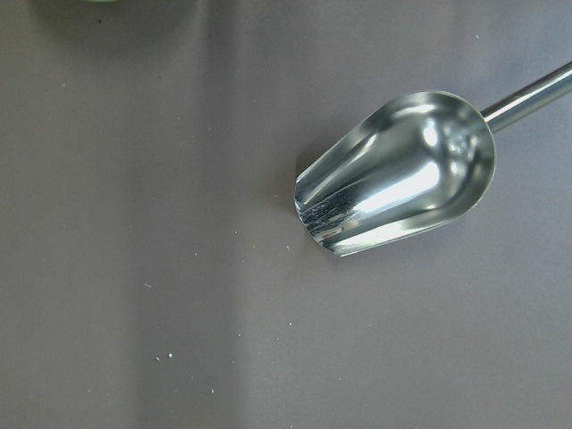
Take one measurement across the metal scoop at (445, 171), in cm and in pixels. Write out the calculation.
True span ≈ 9.2 cm
Edges: (419, 93), (460, 215)
Span in the image = √((460 − 419)² + (215 − 93)²) = 129 px
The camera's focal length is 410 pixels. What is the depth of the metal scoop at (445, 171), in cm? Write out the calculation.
Depth = focal length × true span ÷ span in the image = 410 × 9.2 ÷ 129 = 29.2 cm
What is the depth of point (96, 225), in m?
0.34
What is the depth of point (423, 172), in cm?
30.7
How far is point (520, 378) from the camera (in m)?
0.34
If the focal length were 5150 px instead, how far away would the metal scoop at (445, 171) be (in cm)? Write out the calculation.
Depth = focal length × true span ÷ span in the image = 5150 × 9.2 ÷ 129 = 367.3 cm
